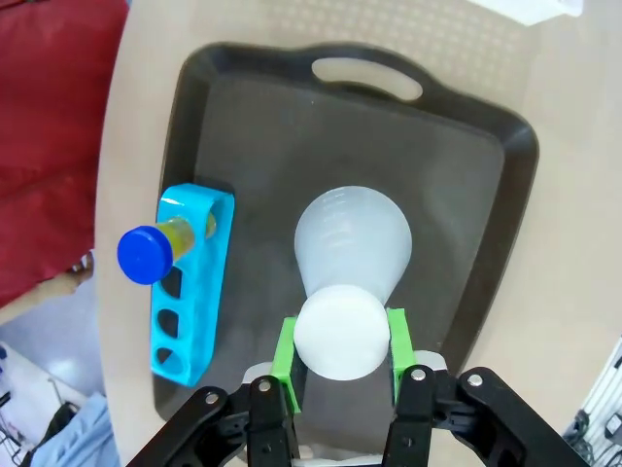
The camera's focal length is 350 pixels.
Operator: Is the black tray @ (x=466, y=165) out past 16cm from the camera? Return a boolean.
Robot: true
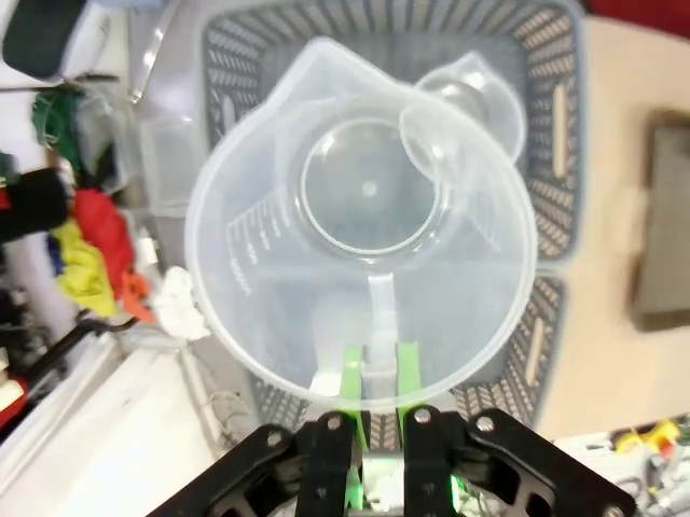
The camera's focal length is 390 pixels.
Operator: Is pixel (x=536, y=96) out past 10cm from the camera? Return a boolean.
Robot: true
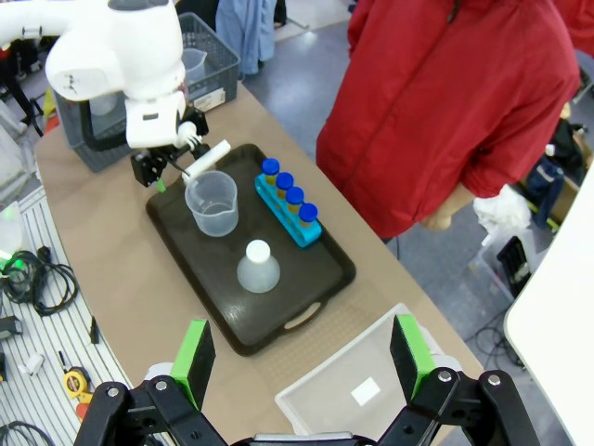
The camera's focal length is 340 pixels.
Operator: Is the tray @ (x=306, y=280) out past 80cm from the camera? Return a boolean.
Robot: false
